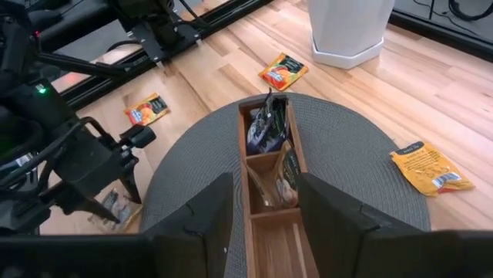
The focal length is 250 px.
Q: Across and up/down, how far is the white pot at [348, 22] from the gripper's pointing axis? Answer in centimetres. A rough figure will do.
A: The sideways and vertical offset from the gripper's axis to the white pot at [348, 22] is 15 centimetres right and 9 centimetres up.
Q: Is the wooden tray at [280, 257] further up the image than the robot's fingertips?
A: No.
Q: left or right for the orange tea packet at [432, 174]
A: From what I can see, right.
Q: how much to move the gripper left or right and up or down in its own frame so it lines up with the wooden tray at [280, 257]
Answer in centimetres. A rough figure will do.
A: The gripper should go 3 centimetres right and 17 centimetres down.
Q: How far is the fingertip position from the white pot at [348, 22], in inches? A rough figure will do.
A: I estimate 14 inches.
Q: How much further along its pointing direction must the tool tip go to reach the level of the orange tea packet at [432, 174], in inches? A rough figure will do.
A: Still 6 inches.
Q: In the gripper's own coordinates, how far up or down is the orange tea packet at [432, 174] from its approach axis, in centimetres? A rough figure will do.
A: It's 8 centimetres down.
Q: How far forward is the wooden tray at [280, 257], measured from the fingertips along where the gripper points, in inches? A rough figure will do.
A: Approximately 5 inches.
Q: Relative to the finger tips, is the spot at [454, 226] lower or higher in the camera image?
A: The spot at [454, 226] is lower in the camera image.
